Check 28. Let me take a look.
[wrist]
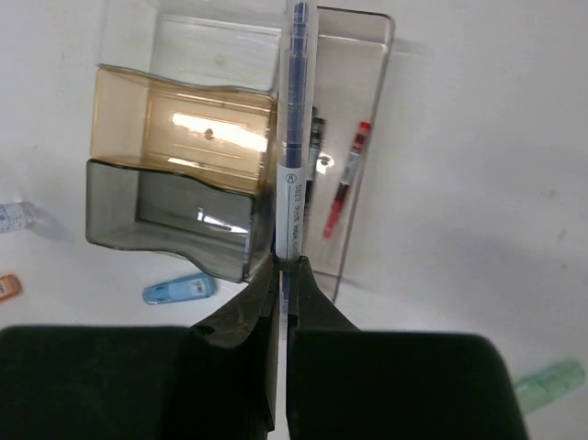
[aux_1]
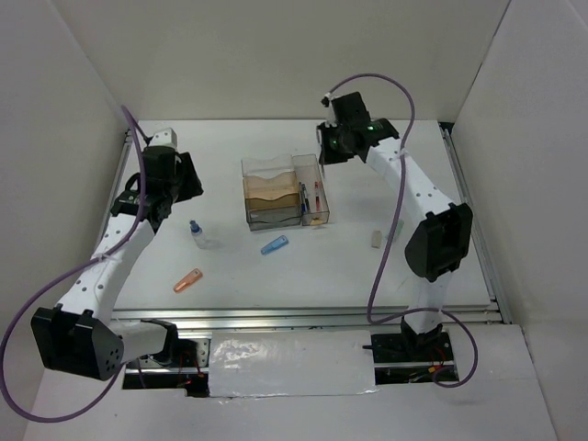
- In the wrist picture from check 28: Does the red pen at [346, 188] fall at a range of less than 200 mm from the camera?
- No
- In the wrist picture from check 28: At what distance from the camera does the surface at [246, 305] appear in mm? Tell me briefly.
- Depth: 91 mm.
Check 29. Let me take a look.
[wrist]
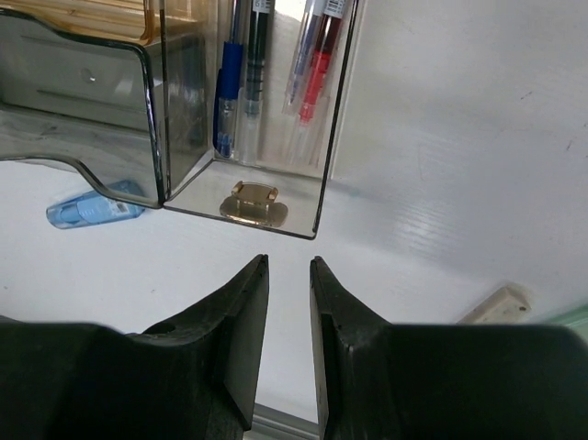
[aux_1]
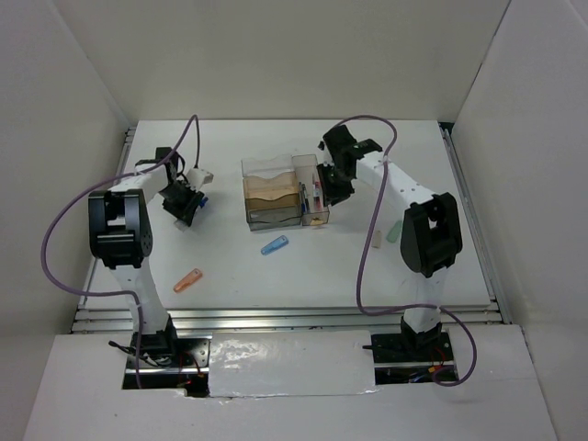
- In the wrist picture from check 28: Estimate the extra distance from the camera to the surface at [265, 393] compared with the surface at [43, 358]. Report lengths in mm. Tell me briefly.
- 35 mm farther.
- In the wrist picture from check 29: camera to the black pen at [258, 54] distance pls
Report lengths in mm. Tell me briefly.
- Close to 192 mm.
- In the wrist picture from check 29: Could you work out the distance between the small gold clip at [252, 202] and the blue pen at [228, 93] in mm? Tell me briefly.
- The distance is about 64 mm.
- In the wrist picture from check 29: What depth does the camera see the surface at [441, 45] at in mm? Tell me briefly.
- That's 183 mm.
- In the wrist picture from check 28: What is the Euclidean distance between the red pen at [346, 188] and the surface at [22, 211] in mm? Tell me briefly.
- About 370 mm.
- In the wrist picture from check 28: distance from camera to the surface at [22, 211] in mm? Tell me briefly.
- That's 408 mm.
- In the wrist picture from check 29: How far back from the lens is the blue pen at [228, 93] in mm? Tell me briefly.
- The depth is 204 mm.
